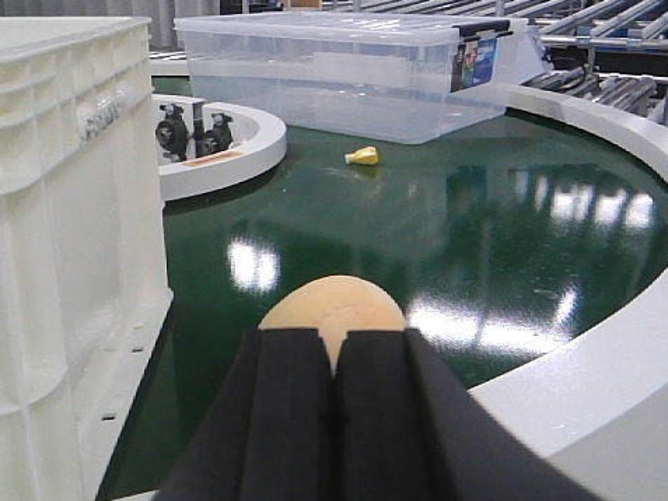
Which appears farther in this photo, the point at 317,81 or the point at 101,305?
the point at 317,81

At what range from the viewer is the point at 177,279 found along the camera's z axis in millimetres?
570

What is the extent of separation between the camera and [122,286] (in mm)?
473

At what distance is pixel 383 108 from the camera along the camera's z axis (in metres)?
0.99

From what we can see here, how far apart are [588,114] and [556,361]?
0.70m

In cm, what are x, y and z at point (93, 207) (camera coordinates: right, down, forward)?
(-14.0, -2.5, 40.2)

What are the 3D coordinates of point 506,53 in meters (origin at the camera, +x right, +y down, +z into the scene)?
(0.268, -0.306, 1.058)

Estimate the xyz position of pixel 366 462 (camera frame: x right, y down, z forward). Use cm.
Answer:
(0.4, 2.6, 8.7)

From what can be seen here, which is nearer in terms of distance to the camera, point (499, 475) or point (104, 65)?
point (499, 475)

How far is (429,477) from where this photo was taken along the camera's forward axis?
0.09 metres

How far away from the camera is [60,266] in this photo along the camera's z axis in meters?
0.34

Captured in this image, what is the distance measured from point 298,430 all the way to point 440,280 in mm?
491

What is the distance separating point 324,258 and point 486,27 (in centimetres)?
57.0

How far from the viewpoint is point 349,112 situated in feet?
3.34

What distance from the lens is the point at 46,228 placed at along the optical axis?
29.9 centimetres

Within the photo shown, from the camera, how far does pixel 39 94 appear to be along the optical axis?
0.29 metres

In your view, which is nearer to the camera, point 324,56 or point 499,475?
point 499,475

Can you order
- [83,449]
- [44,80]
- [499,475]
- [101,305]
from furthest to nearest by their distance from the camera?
[101,305]
[83,449]
[44,80]
[499,475]

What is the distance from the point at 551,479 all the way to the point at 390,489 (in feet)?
0.06

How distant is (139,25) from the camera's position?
0.44 metres

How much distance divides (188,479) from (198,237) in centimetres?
59.7

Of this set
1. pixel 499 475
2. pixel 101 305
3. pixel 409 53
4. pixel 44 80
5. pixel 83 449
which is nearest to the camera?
pixel 499 475
